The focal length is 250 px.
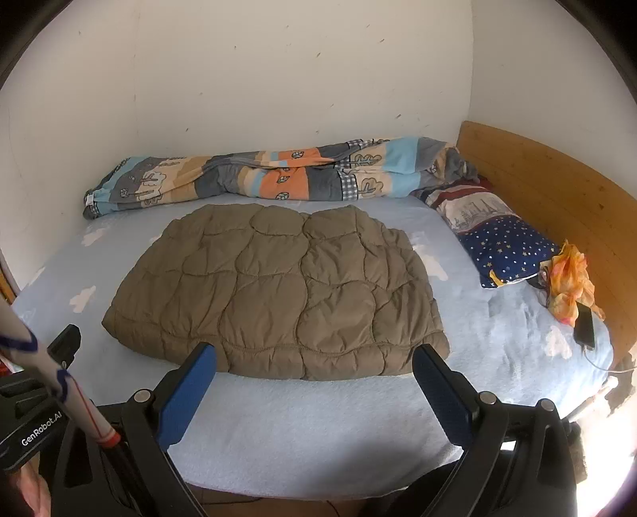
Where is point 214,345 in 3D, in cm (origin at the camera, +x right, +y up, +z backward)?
(-12.7, -9.0, -28.4)

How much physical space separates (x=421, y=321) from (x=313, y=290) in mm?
155

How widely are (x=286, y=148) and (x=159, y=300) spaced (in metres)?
1.149

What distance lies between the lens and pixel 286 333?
0.292 m

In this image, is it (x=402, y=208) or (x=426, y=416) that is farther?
(x=402, y=208)

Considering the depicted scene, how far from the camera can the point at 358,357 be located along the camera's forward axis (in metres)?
0.285

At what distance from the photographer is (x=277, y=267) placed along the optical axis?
0.340 meters

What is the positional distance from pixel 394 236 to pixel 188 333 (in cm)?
40.7

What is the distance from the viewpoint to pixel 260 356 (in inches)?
11.16

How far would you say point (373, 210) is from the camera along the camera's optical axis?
0.809 m

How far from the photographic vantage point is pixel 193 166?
87.6 cm

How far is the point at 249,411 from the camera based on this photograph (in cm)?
28.1

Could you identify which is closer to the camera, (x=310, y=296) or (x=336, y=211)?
(x=310, y=296)

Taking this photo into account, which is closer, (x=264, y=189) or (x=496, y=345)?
(x=496, y=345)

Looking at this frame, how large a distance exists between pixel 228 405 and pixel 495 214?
2.976 ft

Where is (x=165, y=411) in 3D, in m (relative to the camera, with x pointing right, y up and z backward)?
(-0.047, -0.044, -0.058)

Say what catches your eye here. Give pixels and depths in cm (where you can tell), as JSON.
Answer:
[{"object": "starred pillow", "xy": [506, 246], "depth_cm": 52.7}, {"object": "phone", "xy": [585, 327]}, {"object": "orange cloth", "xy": [569, 282]}, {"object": "wooden headboard", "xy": [557, 191]}, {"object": "rolled patterned blanket", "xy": [270, 174], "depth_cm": 82.9}]

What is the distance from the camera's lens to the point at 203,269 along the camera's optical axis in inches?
13.34
